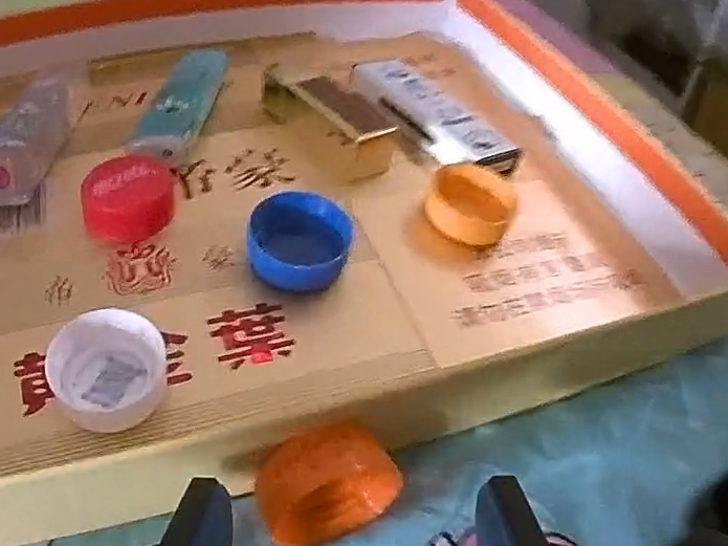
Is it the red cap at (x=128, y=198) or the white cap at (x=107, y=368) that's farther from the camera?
the red cap
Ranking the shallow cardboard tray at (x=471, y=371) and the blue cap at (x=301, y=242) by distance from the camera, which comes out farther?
the blue cap
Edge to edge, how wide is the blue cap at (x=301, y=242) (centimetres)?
3.1 centimeters
